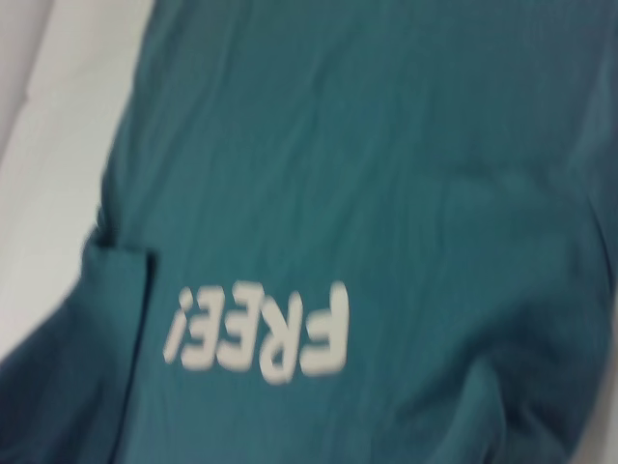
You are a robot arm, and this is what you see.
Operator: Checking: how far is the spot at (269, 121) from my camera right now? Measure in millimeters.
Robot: 453mm
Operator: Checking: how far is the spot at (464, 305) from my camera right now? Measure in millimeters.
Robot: 287mm
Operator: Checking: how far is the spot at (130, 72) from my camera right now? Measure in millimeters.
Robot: 671mm
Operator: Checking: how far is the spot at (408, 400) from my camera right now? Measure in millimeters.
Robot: 294mm
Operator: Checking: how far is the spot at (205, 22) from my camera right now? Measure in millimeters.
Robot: 582mm
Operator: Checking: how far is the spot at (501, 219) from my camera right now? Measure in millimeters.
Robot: 291mm
